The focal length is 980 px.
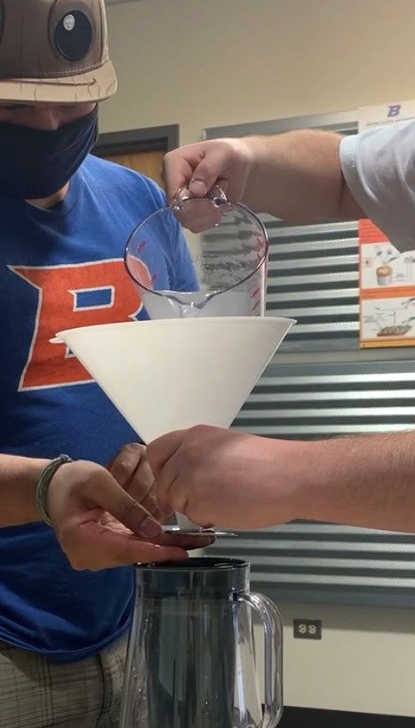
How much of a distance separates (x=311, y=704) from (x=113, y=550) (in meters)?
2.74

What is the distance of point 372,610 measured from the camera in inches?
131

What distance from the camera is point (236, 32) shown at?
3.66m

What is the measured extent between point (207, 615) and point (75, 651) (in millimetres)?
500

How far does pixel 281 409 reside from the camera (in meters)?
3.53

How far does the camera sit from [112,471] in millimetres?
1106

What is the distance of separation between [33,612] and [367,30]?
2.80 metres

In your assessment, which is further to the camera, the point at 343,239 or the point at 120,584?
the point at 343,239

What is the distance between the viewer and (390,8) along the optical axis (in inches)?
135

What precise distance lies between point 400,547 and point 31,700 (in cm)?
225

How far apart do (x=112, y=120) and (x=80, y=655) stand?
9.58 feet

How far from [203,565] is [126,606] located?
56cm

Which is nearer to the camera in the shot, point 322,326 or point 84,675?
point 84,675

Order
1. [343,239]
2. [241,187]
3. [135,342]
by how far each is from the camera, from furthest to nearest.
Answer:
[343,239], [241,187], [135,342]

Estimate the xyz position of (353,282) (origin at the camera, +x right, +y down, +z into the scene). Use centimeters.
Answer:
(52, -29, 345)

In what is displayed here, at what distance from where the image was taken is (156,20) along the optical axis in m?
3.79

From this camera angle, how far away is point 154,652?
0.82 m

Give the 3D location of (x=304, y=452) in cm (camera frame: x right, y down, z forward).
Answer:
(8, 7, 79)

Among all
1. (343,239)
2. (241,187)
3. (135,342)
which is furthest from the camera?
(343,239)

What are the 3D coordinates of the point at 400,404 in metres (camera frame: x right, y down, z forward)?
(0.66, 0.14, 3.31)

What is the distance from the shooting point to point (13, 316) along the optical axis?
1.26 m

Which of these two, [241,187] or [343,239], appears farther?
[343,239]

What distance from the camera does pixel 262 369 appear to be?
923 millimetres
